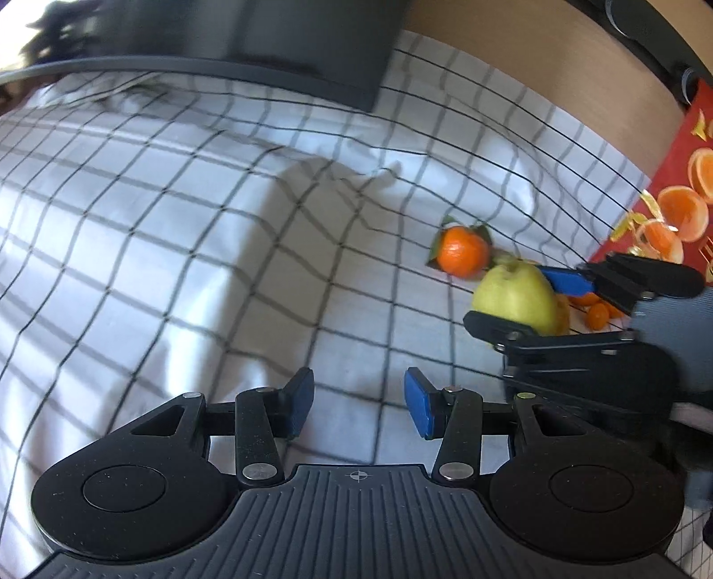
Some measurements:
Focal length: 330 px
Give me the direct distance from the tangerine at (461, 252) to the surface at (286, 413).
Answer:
8.1 inches.
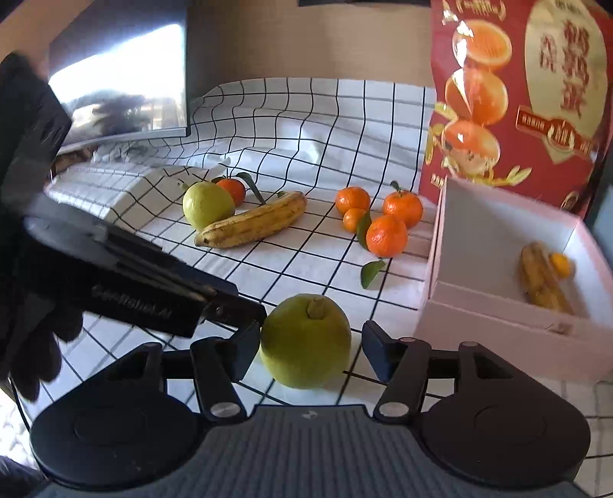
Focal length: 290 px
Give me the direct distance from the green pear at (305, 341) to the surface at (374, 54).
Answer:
16.9 inches.
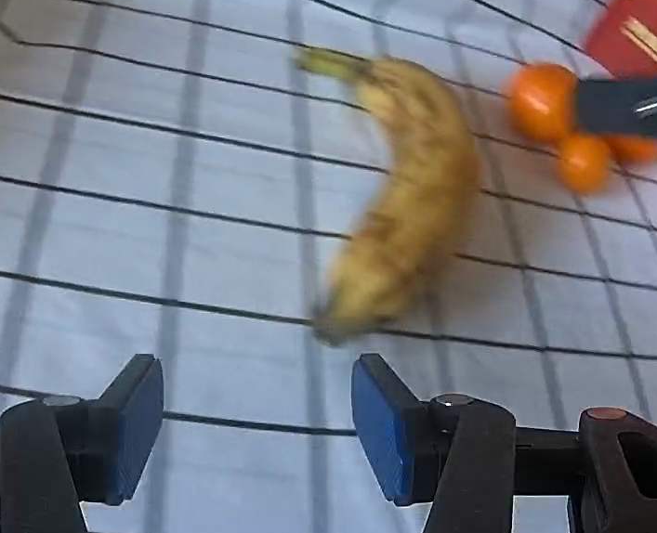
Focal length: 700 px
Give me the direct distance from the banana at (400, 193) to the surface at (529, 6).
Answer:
8.9 inches.
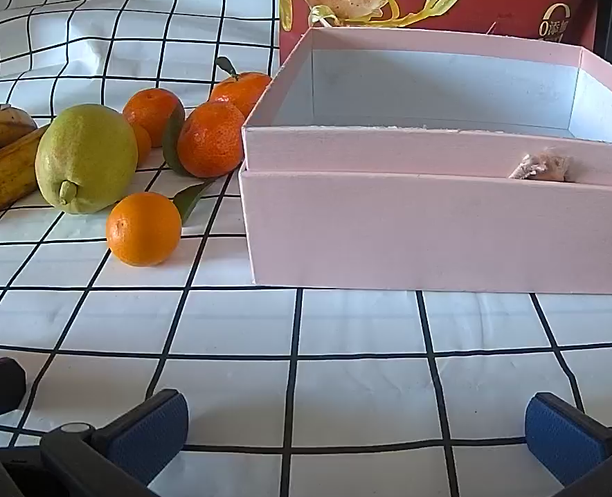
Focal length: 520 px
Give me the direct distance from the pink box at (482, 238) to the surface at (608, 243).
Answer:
2.1 inches.
